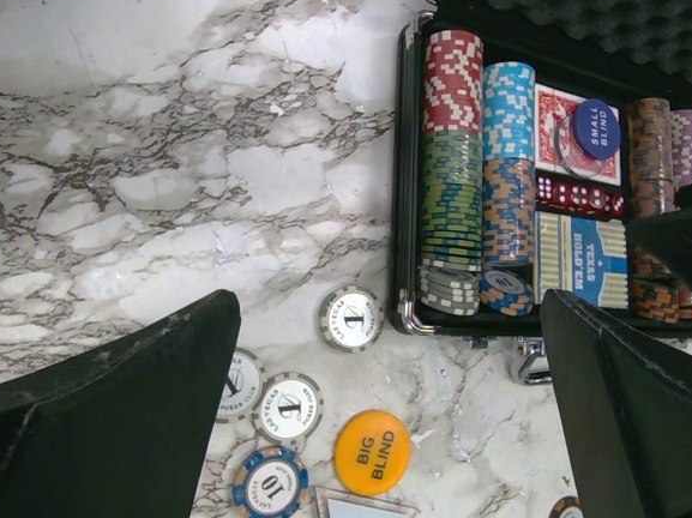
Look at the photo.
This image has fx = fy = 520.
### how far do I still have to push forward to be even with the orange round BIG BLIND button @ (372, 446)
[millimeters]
22 millimeters ahead.

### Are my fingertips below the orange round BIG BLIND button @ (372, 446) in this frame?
No.

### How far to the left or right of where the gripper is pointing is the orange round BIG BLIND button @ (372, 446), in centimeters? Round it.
About 2 centimeters left, I think.

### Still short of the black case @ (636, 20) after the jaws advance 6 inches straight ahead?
Yes.

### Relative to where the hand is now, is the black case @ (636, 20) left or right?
It's right for the black case @ (636, 20).

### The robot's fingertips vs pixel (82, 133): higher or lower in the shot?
In the shot, the robot's fingertips appear lower than pixel (82, 133).

